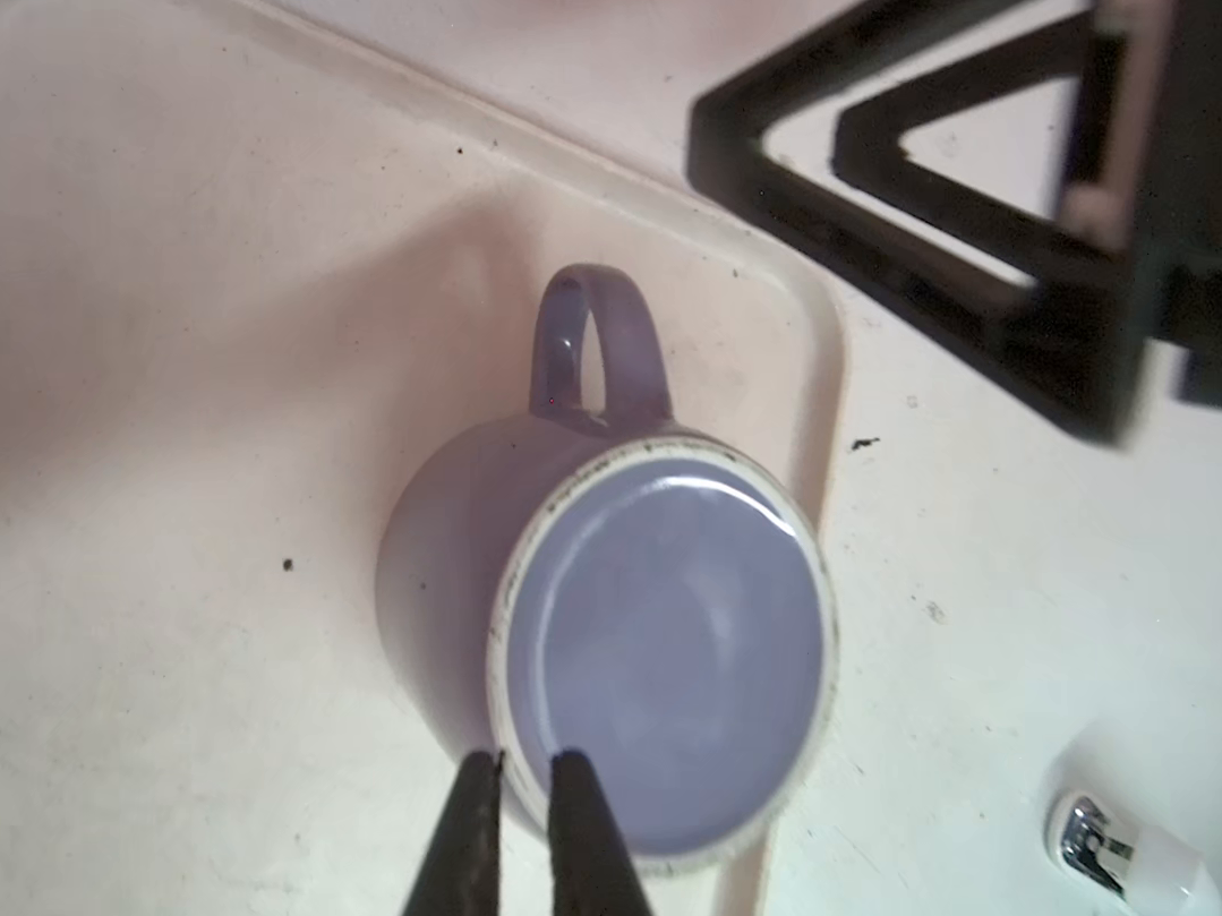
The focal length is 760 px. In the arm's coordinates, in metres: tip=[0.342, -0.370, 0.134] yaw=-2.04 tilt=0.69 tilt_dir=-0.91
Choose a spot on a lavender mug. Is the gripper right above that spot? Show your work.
Lavender mug: pixel (521, 615)
Spot straight below the gripper: (367, 640)
Gap right in the picture ≈ 0.008 m
Gap up in the picture ≈ 0.017 m
Picture right, in the arm's axes = (cos(yaw), sin(yaw)) = (cos(-2.04), sin(-2.04)) = (-0.452, -0.892)
Picture up, in the arm's axes = (-sin(yaw), cos(yaw)) = (0.892, -0.452)
Move = gap right × picture right + gap up × picture up = 0.008 × (-0.452, -0.892) + 0.017 × (0.892, -0.452) = (0.012, -0.015) m
Target = tip + move = (0.342, -0.370) + (0.012, -0.015) = (0.354, -0.385) m
Length of the move = √(0.012² + (-0.015)²) = 0.019 m
Lined up (within 0.02 m)? 0.019 < 0.02, so yes
